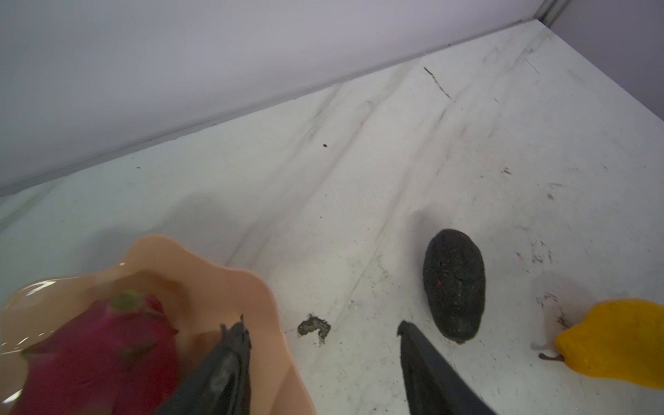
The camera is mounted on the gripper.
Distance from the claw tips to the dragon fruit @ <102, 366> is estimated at fifteen centimetres.
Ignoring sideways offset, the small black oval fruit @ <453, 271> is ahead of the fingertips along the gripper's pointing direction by eleven centimetres.
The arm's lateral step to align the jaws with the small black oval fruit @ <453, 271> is twelve centimetres to the right.
